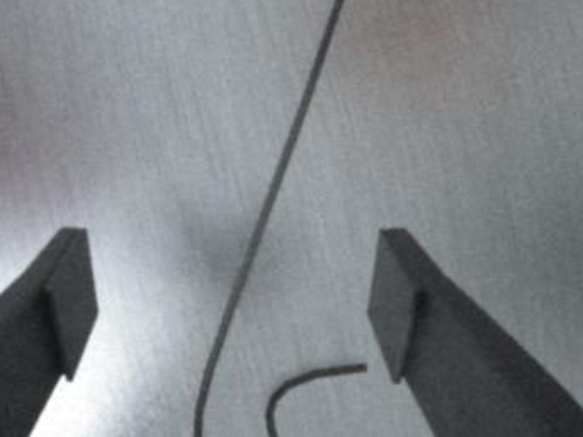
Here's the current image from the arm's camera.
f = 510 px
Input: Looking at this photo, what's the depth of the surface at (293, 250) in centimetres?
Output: 22.5 centimeters
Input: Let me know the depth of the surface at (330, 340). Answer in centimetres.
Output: 22.9 centimeters
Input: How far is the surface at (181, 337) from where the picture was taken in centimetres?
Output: 21.9 centimeters
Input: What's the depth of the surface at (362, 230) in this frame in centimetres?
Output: 22.9 centimeters
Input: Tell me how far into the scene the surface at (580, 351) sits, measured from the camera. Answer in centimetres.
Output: 25.3 centimeters
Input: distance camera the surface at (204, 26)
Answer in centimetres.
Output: 21.4 centimeters
